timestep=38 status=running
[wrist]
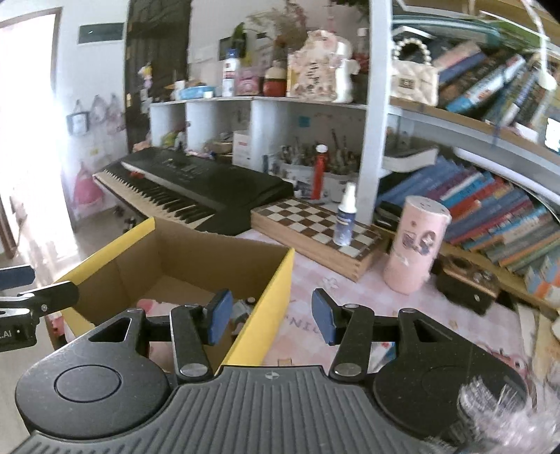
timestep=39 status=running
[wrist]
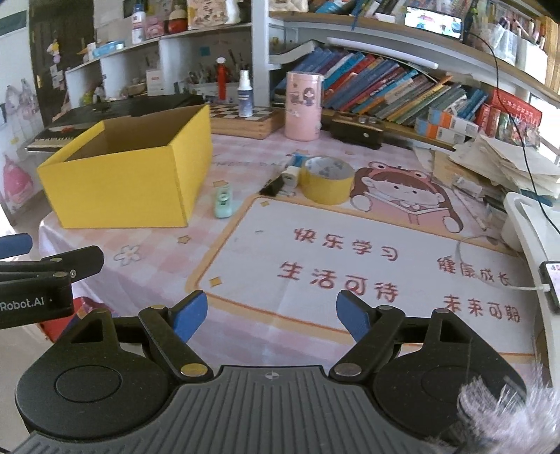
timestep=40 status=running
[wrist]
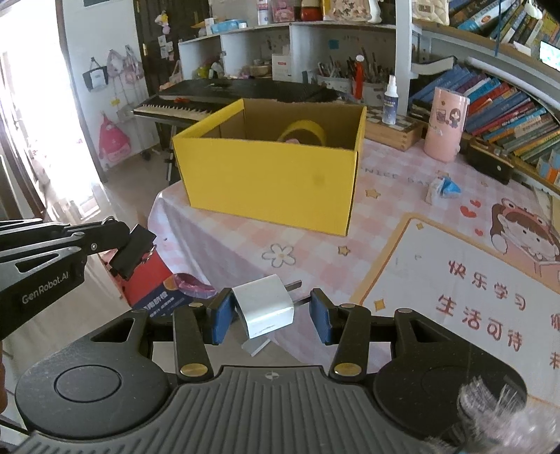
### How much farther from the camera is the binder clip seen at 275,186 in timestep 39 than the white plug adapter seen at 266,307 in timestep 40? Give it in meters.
0.283m.

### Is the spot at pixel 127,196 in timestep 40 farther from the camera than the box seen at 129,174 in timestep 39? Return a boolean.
True

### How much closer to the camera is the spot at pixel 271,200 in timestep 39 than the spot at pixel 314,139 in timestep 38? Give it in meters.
0.518m.

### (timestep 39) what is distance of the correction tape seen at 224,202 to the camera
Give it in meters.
~0.373m.

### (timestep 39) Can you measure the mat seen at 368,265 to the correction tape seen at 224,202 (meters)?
~0.215m.

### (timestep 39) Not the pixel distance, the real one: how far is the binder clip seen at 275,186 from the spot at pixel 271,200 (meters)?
~0.026m.

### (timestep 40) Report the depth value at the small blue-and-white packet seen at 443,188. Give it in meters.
~0.385m.

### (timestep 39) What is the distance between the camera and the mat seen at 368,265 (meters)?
~0.299m.

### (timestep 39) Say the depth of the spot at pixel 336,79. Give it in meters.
~0.652m.

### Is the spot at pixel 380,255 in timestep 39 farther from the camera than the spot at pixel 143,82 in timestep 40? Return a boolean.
False

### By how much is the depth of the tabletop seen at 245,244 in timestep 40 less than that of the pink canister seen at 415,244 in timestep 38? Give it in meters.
0.055m.

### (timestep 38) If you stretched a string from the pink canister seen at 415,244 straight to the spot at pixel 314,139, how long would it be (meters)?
~0.648m.

